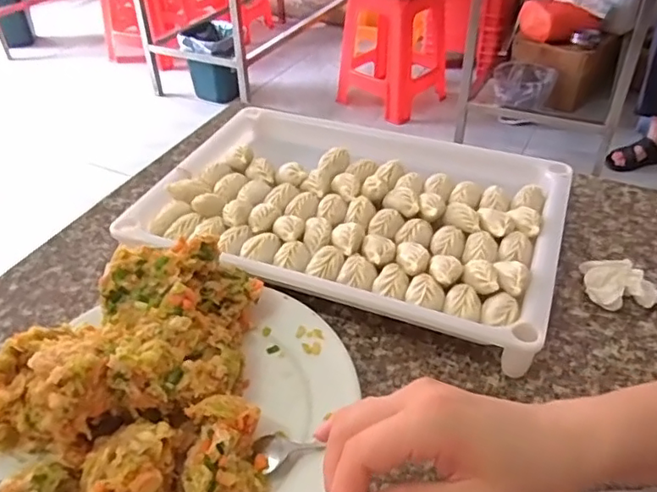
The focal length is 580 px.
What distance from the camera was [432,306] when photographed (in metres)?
0.45

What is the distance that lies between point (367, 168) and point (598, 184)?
0.843ft

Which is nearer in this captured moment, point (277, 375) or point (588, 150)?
point (277, 375)

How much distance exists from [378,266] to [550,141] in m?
1.82

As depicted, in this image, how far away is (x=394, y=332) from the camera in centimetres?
47.7

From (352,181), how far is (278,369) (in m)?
0.21

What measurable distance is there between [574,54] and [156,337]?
2240 millimetres

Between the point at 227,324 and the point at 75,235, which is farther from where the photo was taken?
the point at 75,235

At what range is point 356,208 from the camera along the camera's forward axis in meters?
0.54

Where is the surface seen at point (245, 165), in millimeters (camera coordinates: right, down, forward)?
(-88, -85, 608)

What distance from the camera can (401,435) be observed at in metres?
0.25

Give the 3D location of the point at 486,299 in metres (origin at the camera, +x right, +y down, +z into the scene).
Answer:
(0.124, 0.042, 0.453)

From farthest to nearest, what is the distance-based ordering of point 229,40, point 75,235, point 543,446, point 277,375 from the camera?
point 229,40
point 75,235
point 277,375
point 543,446

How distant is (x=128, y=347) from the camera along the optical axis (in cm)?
37.9

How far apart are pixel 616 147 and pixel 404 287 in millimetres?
1859

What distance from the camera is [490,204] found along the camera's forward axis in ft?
1.77

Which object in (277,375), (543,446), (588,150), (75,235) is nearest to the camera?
(543,446)

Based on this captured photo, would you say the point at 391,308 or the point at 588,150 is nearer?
the point at 391,308

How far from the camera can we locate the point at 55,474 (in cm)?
35.4

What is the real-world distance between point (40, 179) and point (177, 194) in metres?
2.25

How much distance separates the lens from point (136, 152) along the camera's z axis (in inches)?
90.56

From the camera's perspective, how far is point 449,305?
17.52 inches

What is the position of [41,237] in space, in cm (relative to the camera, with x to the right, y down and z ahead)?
(-106.2, -3.3, 215.0)
